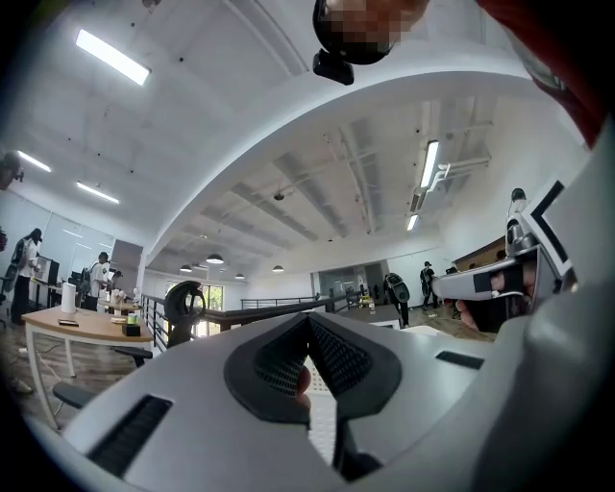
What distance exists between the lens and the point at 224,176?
1201 mm

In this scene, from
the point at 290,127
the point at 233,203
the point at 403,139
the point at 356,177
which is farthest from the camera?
the point at 233,203

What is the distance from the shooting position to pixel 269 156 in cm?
107.4

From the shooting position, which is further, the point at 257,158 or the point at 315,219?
the point at 315,219

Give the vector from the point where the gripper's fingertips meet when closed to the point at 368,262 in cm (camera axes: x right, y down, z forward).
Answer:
(256.9, 77.9, 572.6)

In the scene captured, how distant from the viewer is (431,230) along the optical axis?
5155 mm

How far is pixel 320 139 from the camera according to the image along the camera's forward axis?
7.787 ft

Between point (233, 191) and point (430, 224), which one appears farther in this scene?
point (430, 224)

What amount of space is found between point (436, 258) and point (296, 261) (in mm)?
6177

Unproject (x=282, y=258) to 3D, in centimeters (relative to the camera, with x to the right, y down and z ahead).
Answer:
(-119.4, 78.8, 712.0)

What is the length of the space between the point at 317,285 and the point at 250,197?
176.99 inches

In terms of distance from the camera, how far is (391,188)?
3.586 m

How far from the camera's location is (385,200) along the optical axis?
13.488ft

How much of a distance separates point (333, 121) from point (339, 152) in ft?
6.261

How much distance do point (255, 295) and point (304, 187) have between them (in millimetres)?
5682

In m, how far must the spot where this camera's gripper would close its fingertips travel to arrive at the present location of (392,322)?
1.648

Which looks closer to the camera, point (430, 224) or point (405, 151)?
point (405, 151)

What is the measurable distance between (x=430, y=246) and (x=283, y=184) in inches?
242.31

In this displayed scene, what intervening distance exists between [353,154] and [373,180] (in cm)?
111.1

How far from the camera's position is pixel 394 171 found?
2979 mm

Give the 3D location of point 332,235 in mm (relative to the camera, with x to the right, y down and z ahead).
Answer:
(1132, -327, 6582)

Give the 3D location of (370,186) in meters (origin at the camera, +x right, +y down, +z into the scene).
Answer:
(1.666, -1.483, 3.534)

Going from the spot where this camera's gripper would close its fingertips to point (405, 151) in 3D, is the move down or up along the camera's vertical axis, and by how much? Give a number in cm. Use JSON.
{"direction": "up", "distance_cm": 195.6}

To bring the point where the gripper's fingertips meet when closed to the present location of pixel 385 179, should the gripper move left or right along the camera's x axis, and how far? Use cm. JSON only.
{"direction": "right", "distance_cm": 197.0}

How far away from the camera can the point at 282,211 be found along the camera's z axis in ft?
15.754

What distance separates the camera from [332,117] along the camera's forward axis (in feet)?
2.649

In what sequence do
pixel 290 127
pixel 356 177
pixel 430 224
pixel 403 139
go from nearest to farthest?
pixel 290 127 → pixel 403 139 → pixel 356 177 → pixel 430 224
